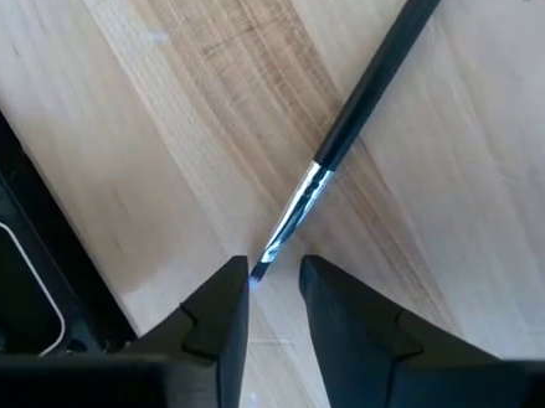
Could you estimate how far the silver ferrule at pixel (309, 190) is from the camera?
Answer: Maybe 77 millimeters.
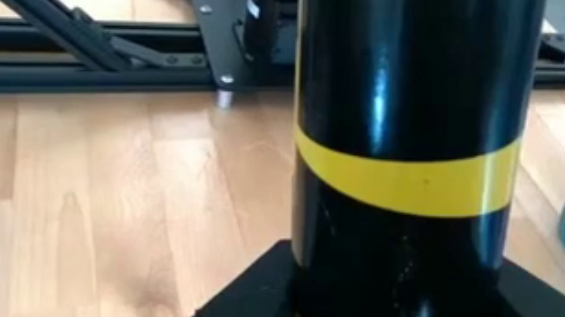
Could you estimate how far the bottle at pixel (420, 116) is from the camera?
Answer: Maybe 73 millimeters.
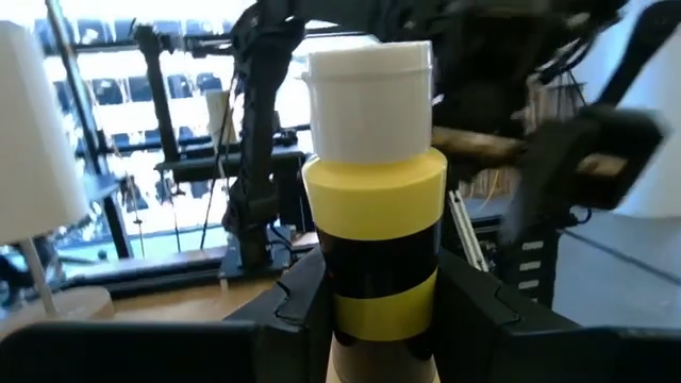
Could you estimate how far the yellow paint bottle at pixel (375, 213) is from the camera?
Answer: Maybe 69 millimeters.
